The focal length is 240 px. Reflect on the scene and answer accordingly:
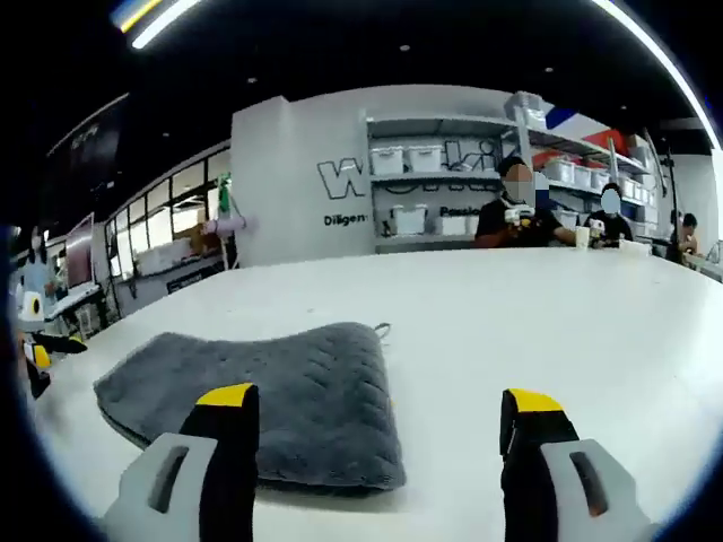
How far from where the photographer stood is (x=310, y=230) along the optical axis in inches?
102.77

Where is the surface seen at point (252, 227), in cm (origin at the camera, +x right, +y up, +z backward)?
(-142.9, 65.1, -249.8)

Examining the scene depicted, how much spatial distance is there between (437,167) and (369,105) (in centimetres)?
127.7

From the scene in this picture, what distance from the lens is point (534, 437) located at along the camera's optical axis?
62mm

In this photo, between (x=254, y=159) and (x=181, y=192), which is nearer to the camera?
(x=254, y=159)

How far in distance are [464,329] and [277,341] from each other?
0.787ft

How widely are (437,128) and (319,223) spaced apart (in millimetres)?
1652

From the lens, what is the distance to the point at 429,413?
0.175 meters

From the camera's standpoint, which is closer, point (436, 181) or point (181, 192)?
point (436, 181)

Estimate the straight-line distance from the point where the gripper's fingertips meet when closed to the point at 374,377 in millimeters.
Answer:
52

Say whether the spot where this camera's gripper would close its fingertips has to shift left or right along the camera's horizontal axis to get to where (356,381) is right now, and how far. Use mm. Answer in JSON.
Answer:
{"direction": "left", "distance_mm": 25}

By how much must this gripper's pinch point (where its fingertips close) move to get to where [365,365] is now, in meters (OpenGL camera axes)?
(-0.019, -0.012, -0.059)

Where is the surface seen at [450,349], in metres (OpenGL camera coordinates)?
(0.090, -0.079, -0.268)

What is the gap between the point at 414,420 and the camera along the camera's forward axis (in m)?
0.170

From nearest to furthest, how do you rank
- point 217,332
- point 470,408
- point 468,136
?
point 470,408 → point 217,332 → point 468,136

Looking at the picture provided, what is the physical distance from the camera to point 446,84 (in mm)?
2058

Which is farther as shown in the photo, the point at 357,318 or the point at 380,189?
the point at 380,189

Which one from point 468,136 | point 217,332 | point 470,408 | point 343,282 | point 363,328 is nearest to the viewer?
point 470,408

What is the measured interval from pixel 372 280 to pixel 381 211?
2.080 m

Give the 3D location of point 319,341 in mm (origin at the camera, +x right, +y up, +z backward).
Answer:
(-54, -57, -224)

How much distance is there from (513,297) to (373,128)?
6.995 feet

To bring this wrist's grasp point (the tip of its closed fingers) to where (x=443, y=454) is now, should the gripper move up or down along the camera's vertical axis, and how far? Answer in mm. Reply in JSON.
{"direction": "down", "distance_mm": 66}

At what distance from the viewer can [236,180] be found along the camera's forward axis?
2.336 meters

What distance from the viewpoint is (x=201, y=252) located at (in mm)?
2215

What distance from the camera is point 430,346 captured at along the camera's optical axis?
0.282 meters

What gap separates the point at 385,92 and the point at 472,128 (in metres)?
1.117

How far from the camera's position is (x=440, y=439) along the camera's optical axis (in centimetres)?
14.7
